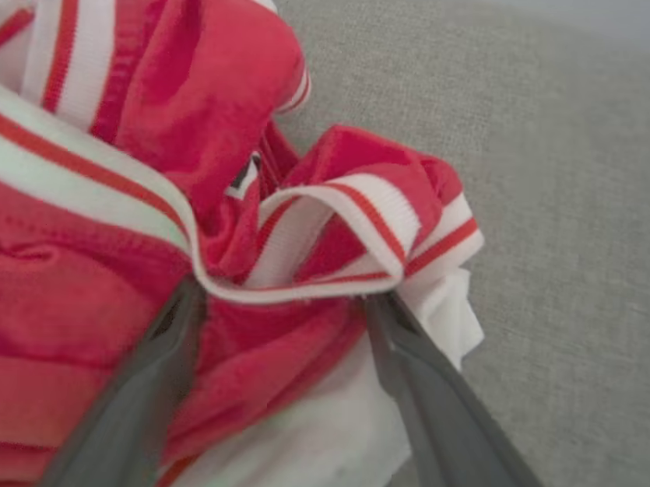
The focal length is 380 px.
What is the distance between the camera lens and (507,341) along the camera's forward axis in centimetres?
13.1

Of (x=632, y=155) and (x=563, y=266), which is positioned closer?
(x=563, y=266)

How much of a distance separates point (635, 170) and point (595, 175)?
19 mm

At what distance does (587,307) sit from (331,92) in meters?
0.121

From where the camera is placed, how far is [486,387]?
0.408 feet

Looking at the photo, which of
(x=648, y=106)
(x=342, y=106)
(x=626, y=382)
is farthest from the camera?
(x=648, y=106)

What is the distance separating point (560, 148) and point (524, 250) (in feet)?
0.186

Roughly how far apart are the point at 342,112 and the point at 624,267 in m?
0.118

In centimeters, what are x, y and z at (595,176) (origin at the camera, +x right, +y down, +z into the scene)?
(11.1, -2.8, 16.4)

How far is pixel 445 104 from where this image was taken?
0.168 meters

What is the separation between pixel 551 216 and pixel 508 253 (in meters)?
0.026

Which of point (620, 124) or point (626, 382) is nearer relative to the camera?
point (626, 382)

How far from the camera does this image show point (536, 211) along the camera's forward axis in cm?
15.4

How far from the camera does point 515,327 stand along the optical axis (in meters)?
0.133

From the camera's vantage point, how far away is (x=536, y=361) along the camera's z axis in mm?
129

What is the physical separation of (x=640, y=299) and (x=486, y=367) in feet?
0.205

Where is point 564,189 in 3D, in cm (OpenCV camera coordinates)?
(9.6, -2.2, 16.0)

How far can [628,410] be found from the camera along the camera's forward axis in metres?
0.124

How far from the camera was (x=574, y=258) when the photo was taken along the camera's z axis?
14.6cm

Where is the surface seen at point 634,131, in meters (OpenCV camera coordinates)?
(0.139, -0.050, 0.178)

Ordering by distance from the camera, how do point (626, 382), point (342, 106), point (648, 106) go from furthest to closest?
1. point (648, 106)
2. point (342, 106)
3. point (626, 382)

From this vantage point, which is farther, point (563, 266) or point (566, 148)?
point (566, 148)

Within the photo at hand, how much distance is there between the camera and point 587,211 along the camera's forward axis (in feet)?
0.510
